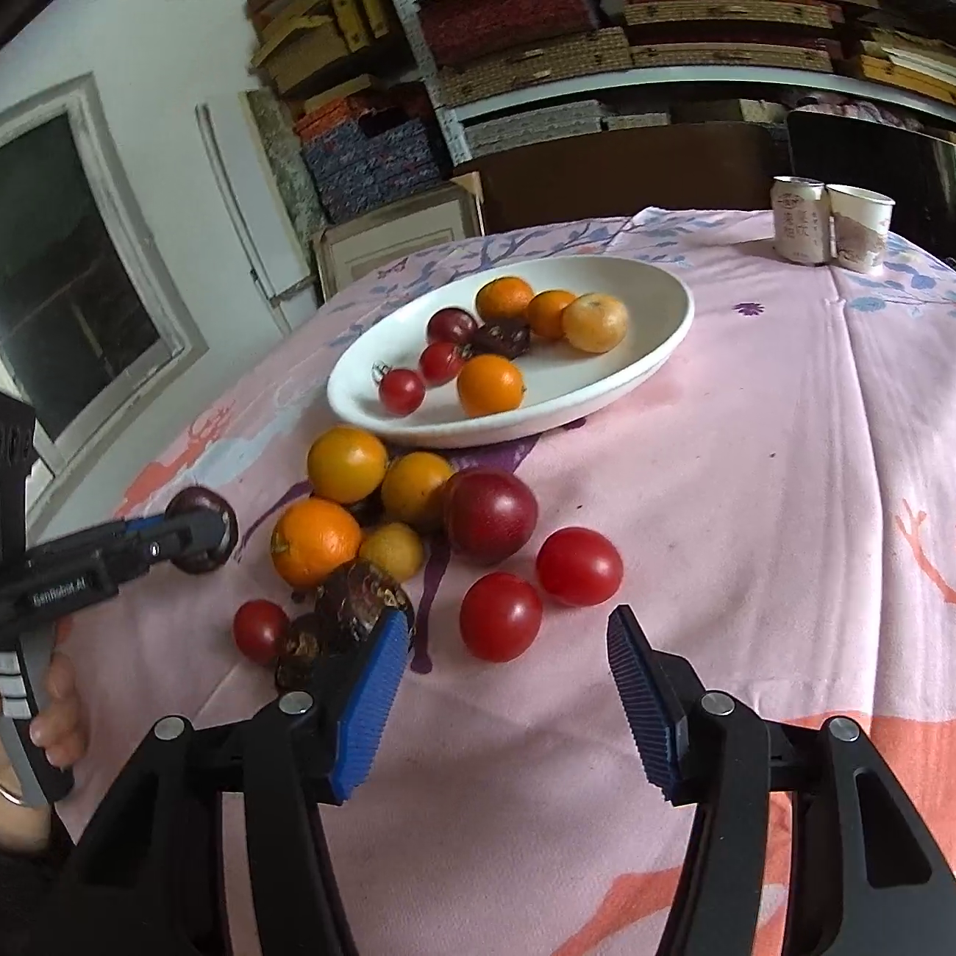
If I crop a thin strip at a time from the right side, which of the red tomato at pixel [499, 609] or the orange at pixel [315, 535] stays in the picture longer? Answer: the orange
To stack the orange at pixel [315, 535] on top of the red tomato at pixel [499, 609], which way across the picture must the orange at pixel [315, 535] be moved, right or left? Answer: right
